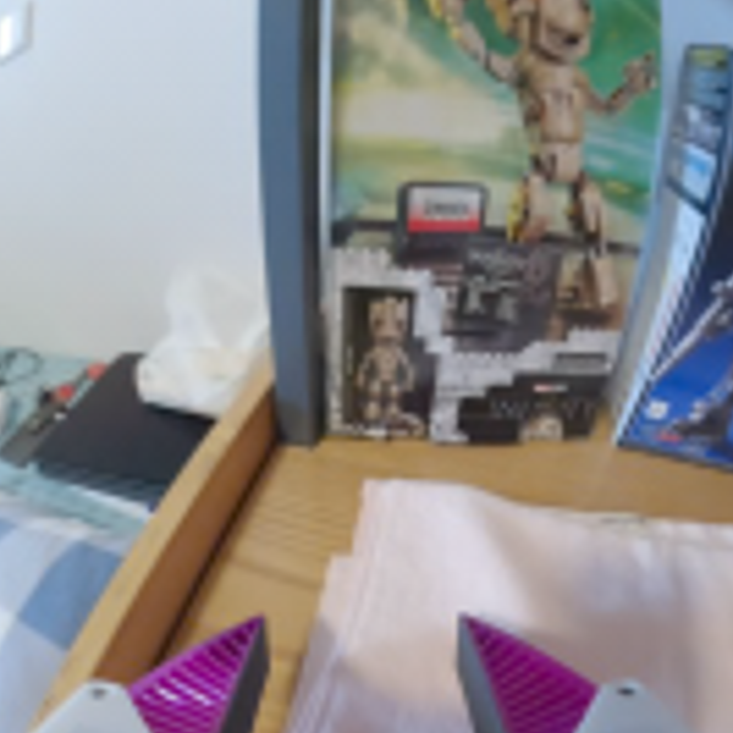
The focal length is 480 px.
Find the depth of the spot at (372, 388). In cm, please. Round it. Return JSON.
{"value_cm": 31}
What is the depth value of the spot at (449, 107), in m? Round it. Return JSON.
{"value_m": 0.22}
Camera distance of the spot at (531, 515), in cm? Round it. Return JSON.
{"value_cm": 26}
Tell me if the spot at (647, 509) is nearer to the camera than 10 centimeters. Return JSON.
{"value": false}
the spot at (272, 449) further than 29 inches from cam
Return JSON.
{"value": false}
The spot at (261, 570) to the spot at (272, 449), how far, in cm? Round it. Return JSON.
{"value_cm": 10}
